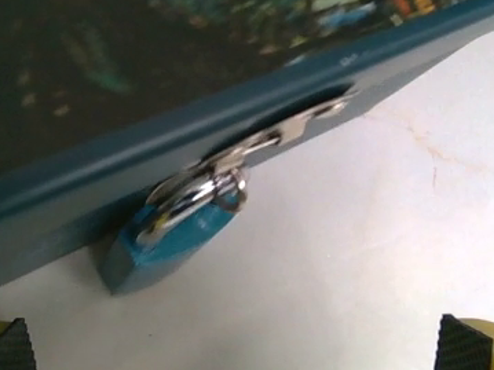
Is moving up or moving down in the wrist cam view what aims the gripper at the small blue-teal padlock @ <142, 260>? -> up
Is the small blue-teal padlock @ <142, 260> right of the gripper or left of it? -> left
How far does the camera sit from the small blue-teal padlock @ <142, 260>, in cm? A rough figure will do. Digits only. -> 9
